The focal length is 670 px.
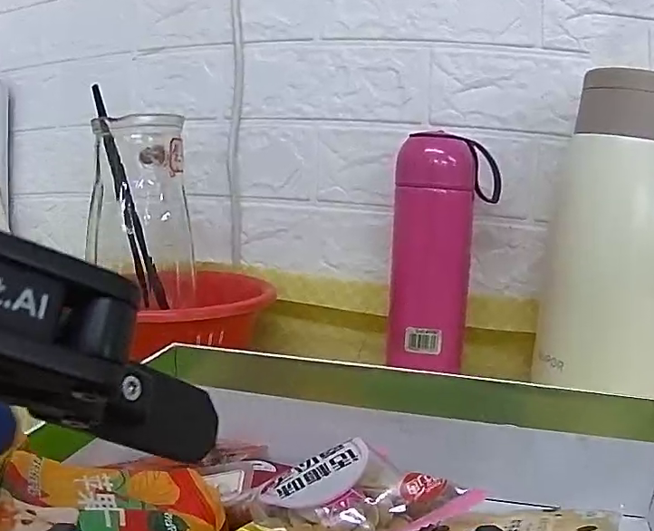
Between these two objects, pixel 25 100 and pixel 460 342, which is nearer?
pixel 460 342

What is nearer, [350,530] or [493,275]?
[350,530]

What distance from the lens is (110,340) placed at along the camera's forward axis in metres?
0.099

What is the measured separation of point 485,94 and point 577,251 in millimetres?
176

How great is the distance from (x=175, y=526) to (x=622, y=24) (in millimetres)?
526

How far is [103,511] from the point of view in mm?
213

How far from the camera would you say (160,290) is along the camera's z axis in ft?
1.823

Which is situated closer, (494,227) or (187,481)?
(187,481)

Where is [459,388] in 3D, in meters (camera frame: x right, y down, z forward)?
(0.068, 0.061, 0.336)

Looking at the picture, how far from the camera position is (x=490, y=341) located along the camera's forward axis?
58.2cm

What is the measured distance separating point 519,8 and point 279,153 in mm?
260

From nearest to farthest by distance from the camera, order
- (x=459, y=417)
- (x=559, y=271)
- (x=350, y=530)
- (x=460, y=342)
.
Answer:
(x=350, y=530), (x=459, y=417), (x=559, y=271), (x=460, y=342)

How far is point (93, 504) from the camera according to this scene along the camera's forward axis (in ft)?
0.741

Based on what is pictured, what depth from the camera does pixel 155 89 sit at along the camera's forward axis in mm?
661

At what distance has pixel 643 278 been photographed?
16.92 inches

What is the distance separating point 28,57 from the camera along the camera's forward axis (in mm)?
704

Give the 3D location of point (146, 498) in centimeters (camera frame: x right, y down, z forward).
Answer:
(-7.0, 8.9, 24.2)

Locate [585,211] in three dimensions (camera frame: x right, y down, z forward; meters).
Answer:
(0.185, -0.043, 0.457)

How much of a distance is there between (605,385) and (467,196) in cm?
17.8

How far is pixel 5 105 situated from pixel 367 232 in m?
0.451

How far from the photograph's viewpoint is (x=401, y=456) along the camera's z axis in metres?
0.348

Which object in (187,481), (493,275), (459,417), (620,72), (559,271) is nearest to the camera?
(187,481)

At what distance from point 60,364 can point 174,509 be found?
0.162m
